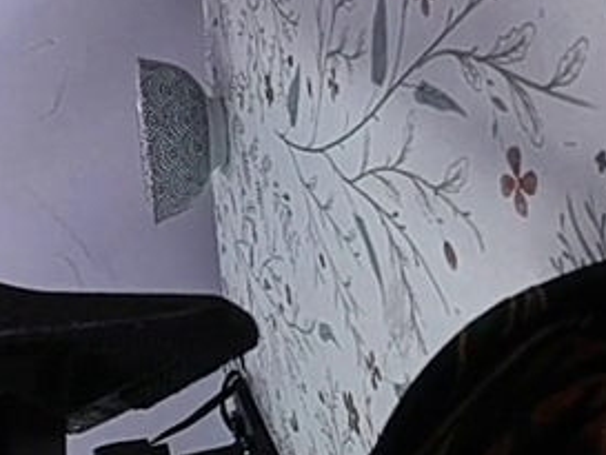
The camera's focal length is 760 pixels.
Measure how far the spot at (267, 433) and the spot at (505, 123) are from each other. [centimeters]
42.7
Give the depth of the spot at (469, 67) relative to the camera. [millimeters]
167
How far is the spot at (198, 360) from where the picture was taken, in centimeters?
13.2
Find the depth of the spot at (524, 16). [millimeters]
142
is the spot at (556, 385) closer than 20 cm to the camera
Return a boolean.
true
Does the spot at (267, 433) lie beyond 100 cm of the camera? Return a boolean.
false
